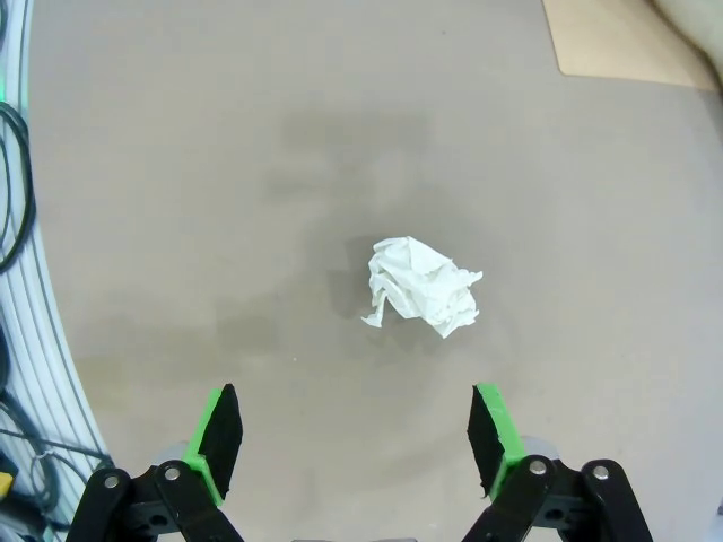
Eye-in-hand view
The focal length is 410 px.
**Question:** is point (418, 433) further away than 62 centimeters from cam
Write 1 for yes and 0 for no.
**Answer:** 0

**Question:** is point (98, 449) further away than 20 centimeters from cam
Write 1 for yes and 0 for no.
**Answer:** 1

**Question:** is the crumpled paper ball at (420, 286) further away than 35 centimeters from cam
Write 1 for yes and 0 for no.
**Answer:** 0

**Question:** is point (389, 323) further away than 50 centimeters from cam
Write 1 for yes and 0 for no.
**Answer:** 0

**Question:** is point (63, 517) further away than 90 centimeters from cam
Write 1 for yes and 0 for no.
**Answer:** 0

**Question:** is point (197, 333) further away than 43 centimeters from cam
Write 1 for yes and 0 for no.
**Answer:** 0

